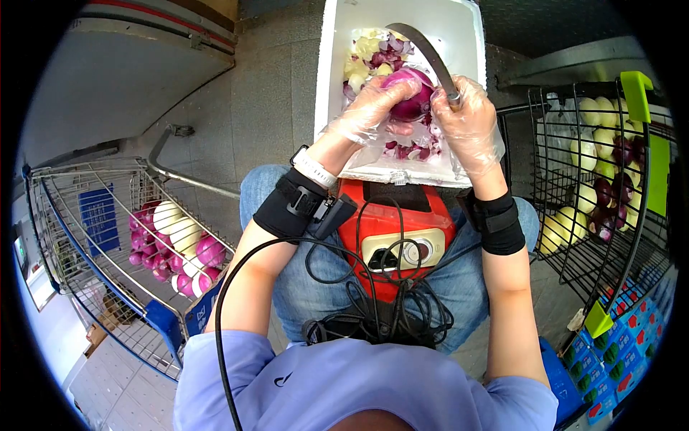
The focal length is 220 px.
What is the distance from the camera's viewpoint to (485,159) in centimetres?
22.1

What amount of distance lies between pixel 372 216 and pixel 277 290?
302 millimetres

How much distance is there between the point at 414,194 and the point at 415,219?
498 mm

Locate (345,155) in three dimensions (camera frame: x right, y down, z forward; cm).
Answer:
(-0.5, -7.0, 26.9)

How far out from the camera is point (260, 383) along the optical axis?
165mm

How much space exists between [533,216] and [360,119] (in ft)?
1.103

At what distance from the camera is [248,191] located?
1.051 feet

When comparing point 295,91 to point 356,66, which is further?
point 295,91

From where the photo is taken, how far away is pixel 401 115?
261 millimetres

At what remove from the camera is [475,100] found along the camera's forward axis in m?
0.189

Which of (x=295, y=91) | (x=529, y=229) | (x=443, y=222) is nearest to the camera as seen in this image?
(x=529, y=229)

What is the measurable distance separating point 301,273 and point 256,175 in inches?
6.99

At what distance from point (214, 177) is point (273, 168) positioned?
830 millimetres

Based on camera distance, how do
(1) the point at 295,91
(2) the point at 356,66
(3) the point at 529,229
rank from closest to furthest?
1. (3) the point at 529,229
2. (2) the point at 356,66
3. (1) the point at 295,91

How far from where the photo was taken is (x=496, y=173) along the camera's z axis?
22.6 centimetres

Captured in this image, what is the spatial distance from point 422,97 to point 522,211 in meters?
0.258

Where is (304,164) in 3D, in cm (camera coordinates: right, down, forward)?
(-5.4, -5.6, 25.8)

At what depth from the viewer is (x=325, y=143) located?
0.819ft

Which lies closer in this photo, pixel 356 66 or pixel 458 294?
pixel 458 294

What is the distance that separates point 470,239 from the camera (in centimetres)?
35.7

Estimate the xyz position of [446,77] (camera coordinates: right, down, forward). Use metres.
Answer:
(0.102, -0.141, 0.183)

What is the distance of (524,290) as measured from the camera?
9.06 inches
